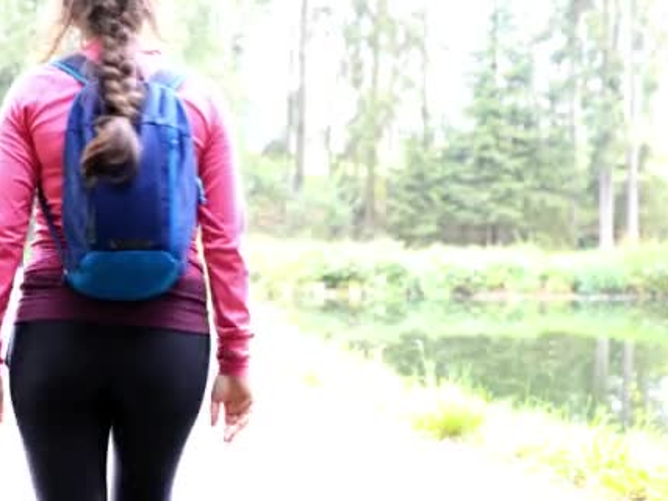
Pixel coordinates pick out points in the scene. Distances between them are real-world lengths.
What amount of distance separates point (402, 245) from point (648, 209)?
391 inches

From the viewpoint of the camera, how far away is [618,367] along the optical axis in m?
12.5

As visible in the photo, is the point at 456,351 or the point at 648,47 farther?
the point at 648,47

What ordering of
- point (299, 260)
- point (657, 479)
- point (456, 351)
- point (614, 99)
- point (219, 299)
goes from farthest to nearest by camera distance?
point (614, 99)
point (299, 260)
point (456, 351)
point (657, 479)
point (219, 299)

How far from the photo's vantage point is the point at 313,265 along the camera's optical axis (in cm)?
2421

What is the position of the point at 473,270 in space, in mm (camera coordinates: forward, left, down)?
(25127, -3319, 466)

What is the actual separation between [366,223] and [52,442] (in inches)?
1235

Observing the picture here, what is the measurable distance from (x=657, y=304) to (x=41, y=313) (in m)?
23.1

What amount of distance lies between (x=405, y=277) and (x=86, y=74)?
2298 centimetres

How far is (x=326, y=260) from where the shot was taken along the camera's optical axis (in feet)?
80.2

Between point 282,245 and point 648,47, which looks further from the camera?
point 648,47

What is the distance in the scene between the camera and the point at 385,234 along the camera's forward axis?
32838 mm

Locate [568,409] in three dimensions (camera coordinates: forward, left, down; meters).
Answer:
(8.60, -1.92, 1.30)

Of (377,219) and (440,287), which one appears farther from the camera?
(377,219)

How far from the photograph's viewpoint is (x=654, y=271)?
25.1 m

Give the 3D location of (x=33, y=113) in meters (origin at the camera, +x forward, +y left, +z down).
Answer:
(1.76, 0.49, -0.22)

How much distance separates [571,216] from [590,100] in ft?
12.5

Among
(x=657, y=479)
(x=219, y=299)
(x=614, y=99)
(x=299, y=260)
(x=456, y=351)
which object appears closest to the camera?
(x=219, y=299)

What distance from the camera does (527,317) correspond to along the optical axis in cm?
1971

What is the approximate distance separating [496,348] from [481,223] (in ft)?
64.6

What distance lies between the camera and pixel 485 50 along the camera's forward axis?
3375 centimetres

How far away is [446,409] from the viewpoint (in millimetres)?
5731

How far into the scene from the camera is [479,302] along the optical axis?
23.3m
